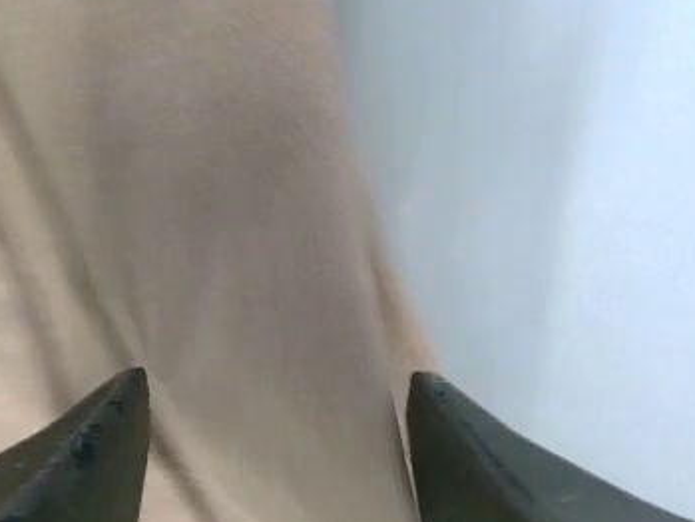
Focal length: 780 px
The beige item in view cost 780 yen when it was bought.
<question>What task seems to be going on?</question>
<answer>Handling or folding a cloth</answer>
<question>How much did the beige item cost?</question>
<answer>The beige item cost 780 yen.</answer>
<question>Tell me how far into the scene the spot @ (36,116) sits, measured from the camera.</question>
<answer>14.6 cm</answer>
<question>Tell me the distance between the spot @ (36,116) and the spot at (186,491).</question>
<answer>8.3 cm</answer>
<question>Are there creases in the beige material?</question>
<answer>Yes, the beige material has creases running through it.</answer>
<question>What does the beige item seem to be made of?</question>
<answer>It seems to be made of soft fabric.</answer>
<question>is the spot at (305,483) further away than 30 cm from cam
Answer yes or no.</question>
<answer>No</answer>
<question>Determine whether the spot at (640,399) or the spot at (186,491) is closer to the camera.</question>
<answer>The spot at (186,491)</answer>
